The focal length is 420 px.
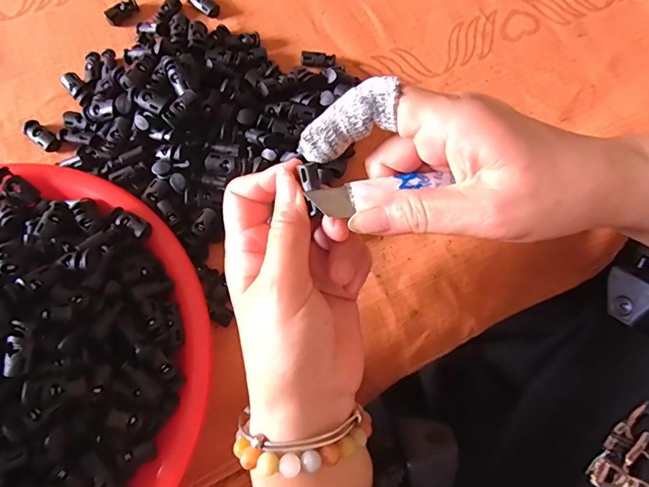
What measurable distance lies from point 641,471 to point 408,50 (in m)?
0.32

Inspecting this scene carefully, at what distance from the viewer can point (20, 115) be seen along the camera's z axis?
0.32 meters

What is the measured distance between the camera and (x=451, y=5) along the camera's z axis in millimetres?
364

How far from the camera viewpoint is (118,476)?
0.749 ft

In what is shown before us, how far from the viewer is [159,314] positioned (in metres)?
0.25

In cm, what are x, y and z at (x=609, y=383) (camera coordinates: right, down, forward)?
(20.2, 9.9, 30.8)

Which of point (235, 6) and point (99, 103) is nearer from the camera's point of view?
point (99, 103)

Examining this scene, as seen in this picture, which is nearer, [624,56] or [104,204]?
[104,204]

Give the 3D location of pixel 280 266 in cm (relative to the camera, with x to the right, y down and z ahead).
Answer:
(-2.0, 1.0, 19.2)

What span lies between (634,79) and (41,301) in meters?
0.45

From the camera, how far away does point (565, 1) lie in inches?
14.60

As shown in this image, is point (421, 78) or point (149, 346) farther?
point (421, 78)

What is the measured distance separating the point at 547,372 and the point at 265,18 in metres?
0.37

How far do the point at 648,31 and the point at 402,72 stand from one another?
0.22 m

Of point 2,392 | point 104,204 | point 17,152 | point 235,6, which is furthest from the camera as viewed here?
point 235,6

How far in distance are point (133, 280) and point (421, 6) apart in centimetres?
31.9

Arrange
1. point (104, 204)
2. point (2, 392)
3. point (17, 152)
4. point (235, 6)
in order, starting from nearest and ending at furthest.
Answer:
1. point (2, 392)
2. point (104, 204)
3. point (17, 152)
4. point (235, 6)

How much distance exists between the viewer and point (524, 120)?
17.9cm

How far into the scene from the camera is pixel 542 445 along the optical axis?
313 millimetres

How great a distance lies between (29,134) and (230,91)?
0.499 ft

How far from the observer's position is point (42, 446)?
0.21 metres

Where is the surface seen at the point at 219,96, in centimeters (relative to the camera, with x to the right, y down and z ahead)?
(-7.4, -10.3, 29.5)

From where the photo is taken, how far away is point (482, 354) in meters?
0.39
